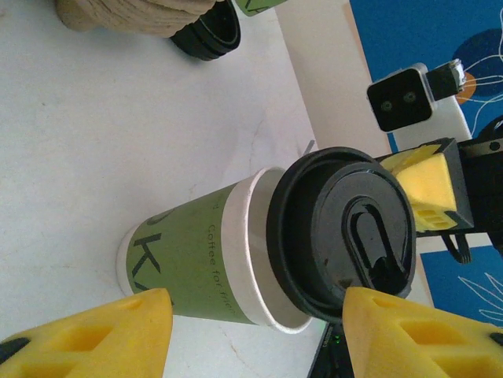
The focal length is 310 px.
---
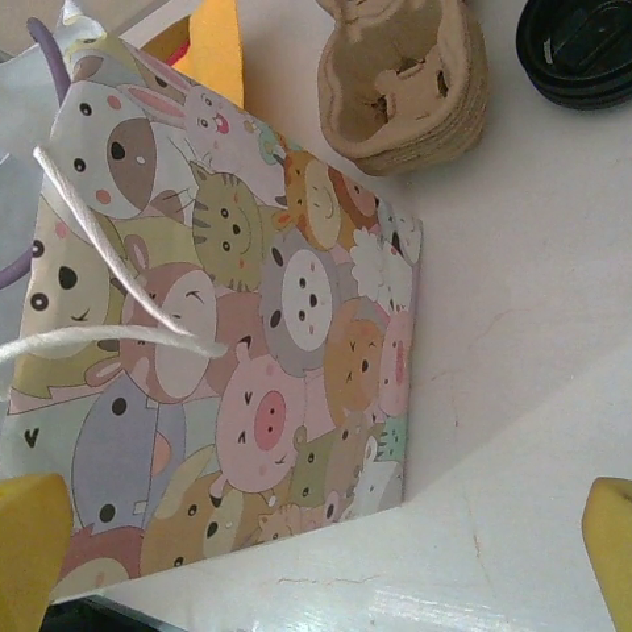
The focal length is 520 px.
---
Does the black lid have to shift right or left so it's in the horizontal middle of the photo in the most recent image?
left
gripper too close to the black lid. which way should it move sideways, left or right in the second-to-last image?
left
